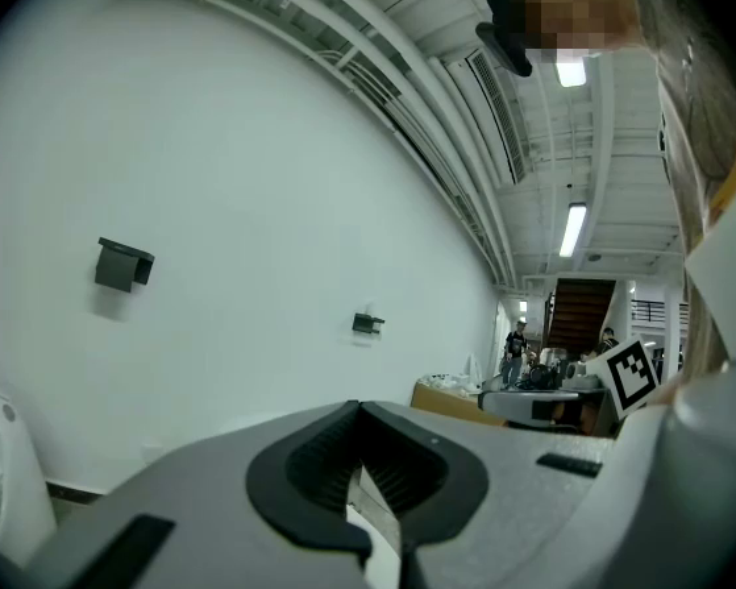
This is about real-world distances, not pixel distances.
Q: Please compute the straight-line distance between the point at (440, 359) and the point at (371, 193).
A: roughly 5.7ft
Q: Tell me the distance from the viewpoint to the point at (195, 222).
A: I'd say 1.8ft.
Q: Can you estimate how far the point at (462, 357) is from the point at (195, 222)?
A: Best guess: 9.9ft.
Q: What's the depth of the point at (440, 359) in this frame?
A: Roughly 6.6ft.
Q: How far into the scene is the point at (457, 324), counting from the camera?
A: It's about 7.6ft away.
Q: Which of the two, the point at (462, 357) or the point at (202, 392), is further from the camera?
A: Looks like the point at (462, 357).
